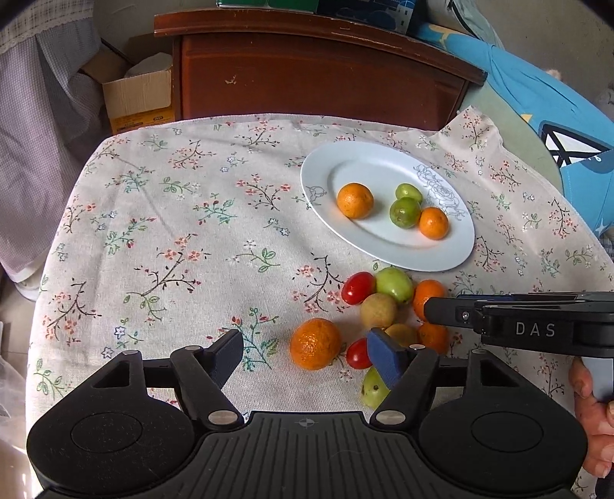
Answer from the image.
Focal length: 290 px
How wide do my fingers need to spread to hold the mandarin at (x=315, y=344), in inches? 1.3 in
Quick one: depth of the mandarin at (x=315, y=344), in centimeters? 16.3 cm
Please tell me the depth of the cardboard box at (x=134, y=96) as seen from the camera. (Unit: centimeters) 34.8 cm
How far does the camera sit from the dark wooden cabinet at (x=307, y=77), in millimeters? 315 mm
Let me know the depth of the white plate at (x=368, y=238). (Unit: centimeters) 24.7 cm
